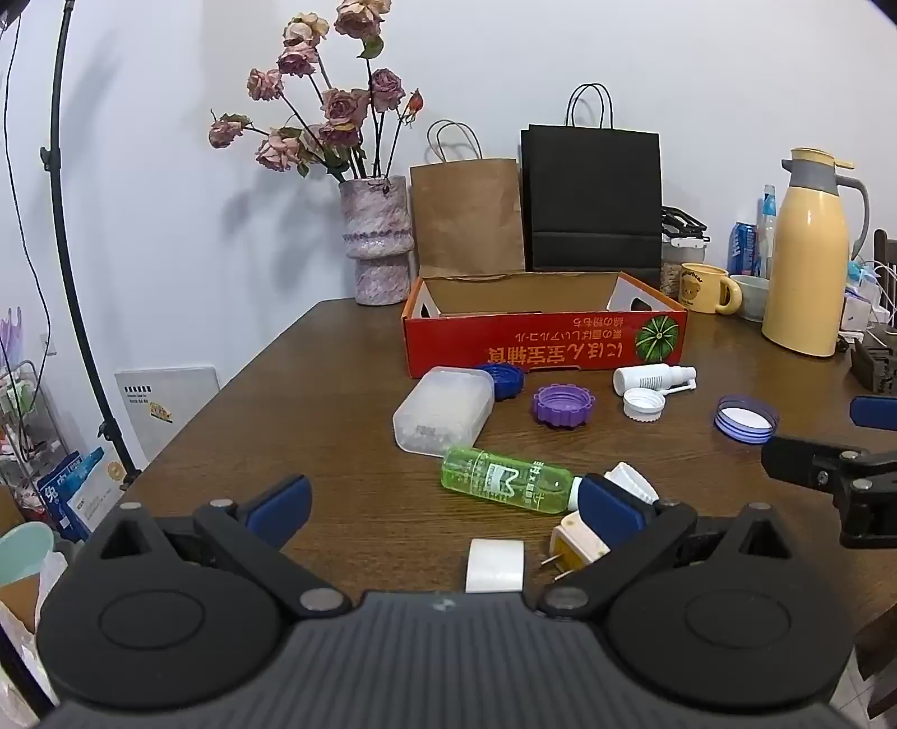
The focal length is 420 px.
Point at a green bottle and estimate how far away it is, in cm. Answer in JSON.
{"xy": [537, 487], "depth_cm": 25.5}
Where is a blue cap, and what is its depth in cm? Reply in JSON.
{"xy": [505, 375], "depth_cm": 42.8}
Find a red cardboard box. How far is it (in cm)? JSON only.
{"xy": [525, 320], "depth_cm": 43.7}
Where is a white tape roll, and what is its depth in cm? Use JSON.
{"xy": [493, 560], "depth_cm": 18.1}
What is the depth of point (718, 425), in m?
0.331
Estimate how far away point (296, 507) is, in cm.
11.9
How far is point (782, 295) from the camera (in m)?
0.478
